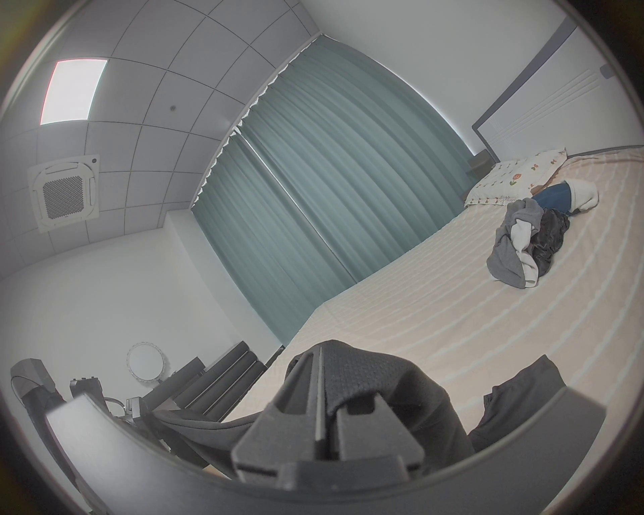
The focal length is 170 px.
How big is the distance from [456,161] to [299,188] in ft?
5.269

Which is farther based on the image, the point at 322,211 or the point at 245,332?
the point at 245,332

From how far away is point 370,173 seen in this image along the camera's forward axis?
59.79 inches

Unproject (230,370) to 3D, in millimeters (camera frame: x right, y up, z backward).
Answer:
(-1142, -1415, -1799)

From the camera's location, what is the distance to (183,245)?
7.297 ft

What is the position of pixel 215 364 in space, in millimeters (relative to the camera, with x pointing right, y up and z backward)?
(-1293, -1304, -1723)

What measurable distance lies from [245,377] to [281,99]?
3436 millimetres

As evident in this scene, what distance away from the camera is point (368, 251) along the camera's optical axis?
1732 mm

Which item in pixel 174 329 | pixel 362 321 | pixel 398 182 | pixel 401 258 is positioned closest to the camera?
pixel 362 321

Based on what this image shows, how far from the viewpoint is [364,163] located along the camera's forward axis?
1.507 meters

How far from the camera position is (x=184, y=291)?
7.057 feet

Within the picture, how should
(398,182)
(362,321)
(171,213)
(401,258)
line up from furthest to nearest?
(171,213) > (398,182) > (401,258) > (362,321)

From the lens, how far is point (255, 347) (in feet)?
7.339

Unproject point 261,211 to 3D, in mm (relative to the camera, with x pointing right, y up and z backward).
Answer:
(-754, 578, -2071)

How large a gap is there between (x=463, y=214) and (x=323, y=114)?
161.5 centimetres

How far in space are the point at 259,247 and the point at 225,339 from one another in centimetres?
146.0

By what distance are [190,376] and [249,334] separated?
1.003 meters

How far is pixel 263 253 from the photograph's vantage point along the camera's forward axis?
2232 millimetres

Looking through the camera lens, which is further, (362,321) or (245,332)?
(245,332)

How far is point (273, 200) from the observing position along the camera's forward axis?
6.442 ft

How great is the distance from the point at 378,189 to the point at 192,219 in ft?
9.665

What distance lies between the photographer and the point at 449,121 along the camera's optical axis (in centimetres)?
106.6

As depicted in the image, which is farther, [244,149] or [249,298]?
[249,298]
